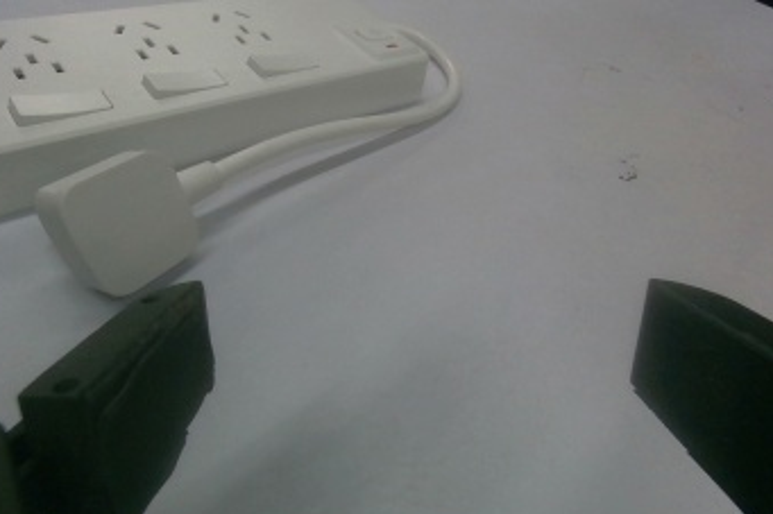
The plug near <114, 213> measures 1.5 in across.
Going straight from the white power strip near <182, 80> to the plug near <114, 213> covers 3.1 in.
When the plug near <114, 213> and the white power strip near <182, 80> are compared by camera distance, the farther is the white power strip.
